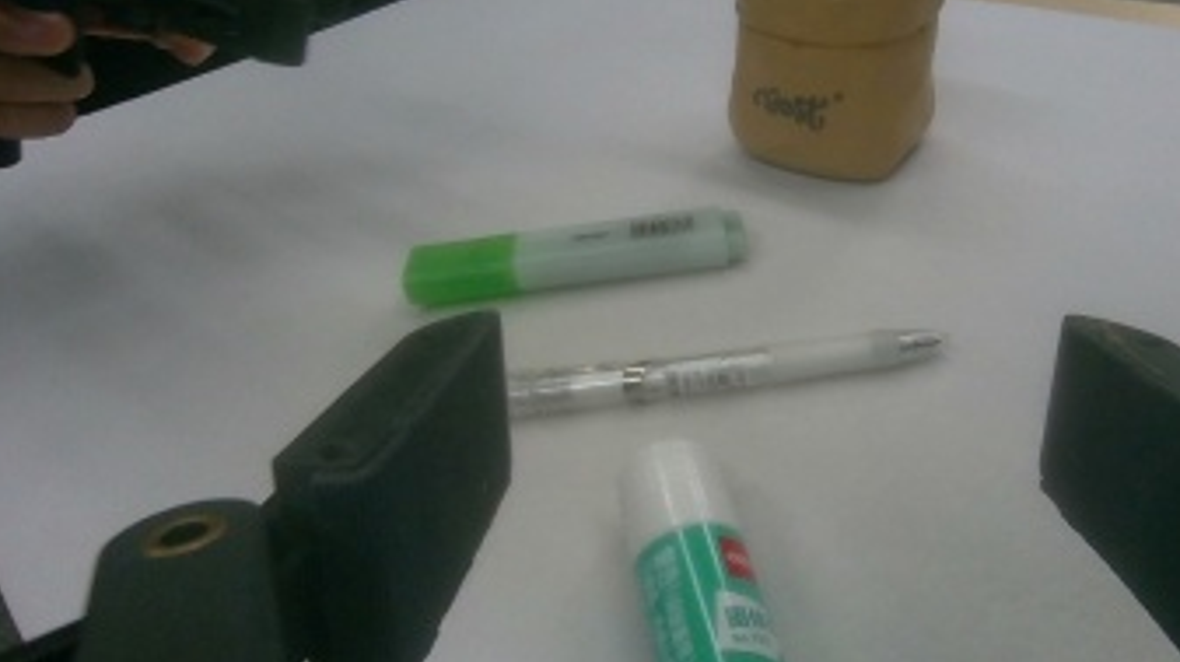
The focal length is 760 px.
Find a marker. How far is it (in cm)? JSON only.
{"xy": [677, 243], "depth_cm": 27.0}
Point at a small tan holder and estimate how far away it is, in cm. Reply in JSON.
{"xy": [835, 85], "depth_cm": 28.7}
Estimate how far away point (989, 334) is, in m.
0.237
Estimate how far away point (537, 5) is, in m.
0.528
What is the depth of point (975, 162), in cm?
31.7
